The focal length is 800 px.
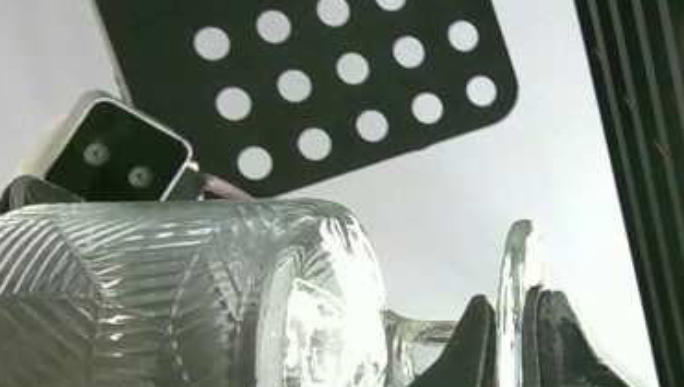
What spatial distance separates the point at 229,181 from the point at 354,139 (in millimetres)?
91

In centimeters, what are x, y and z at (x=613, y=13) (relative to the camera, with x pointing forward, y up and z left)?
(282.1, 66.8, -99.5)

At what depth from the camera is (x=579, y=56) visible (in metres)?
0.894

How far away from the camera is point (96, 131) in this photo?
13.26 inches

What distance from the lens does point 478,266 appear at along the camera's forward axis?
0.905m

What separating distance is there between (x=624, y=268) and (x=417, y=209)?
11.02 inches

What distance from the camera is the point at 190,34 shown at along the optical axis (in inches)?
22.78

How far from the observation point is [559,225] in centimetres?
91.8

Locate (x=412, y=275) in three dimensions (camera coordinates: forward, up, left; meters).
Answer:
(0.891, -0.091, -0.080)

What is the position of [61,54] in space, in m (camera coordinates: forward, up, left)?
(0.800, 0.127, 0.248)

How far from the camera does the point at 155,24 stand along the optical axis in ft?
1.895

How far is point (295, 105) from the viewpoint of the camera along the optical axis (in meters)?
0.583

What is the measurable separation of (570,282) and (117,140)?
2.306 feet

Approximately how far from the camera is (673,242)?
2788 mm

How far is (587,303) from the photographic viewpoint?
938mm

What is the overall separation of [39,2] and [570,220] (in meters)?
0.586
